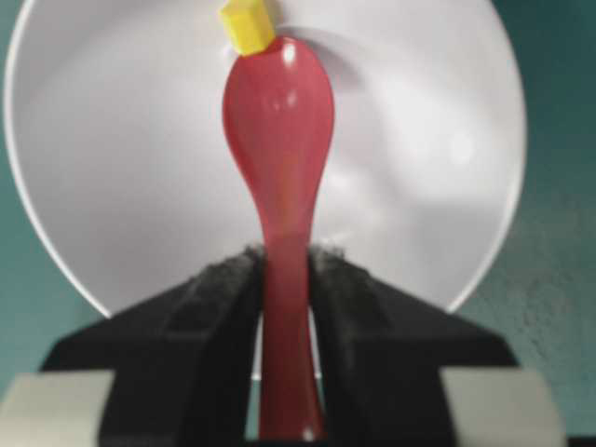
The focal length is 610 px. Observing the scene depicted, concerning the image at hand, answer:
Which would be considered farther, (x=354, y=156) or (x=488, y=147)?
(x=354, y=156)

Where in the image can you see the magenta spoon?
[279,130]

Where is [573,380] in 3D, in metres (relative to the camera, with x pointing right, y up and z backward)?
(0.125, -0.067, -0.272)

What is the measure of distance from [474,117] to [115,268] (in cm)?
12.9

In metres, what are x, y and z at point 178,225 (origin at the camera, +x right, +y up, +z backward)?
(-0.044, 0.002, -0.232)

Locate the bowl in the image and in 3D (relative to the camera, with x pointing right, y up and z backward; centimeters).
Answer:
(419, 140), at (4.3, 3.2, -20.8)

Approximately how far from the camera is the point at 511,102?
166 millimetres

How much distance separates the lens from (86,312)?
0.979 ft

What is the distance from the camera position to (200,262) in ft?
0.769

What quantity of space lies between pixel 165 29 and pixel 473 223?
12.0cm

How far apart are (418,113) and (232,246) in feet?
0.296

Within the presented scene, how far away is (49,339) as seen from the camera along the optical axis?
308 millimetres

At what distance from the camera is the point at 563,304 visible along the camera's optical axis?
0.258 meters

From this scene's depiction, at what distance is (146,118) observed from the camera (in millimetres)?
218

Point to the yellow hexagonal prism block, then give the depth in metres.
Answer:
(248, 29), 0.186 metres

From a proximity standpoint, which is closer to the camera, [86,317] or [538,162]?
[538,162]

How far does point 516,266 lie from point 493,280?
0.011 m

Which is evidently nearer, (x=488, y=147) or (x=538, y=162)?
(x=488, y=147)

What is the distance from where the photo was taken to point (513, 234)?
9.83 inches

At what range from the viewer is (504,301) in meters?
0.262
